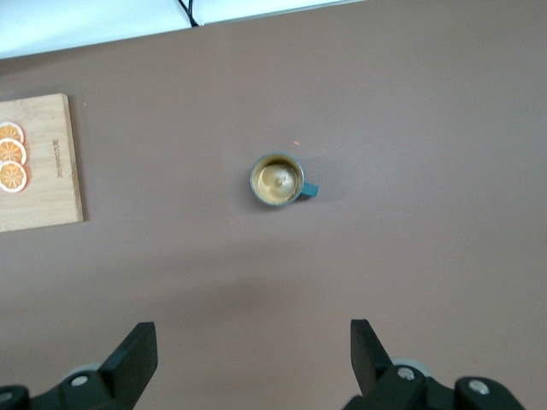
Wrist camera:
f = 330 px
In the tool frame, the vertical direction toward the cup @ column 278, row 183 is up.
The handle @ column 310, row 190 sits 43 cm from the gripper's fingertips.
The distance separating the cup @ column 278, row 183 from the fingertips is 44 cm.
